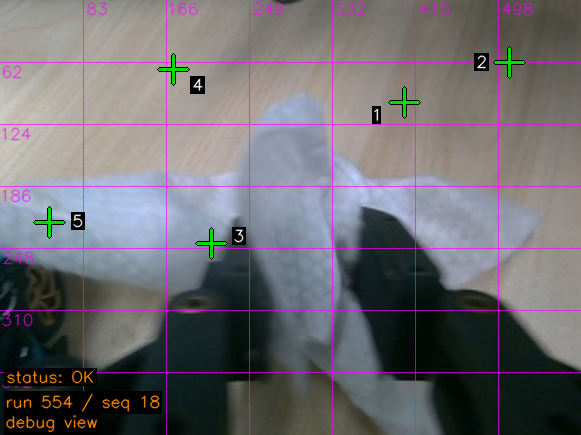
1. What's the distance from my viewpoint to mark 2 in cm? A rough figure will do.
16
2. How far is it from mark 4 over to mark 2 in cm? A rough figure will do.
13
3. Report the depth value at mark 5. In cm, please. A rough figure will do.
8
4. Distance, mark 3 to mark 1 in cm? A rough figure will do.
10
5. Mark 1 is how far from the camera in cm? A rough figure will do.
15
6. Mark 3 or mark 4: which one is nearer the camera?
mark 3
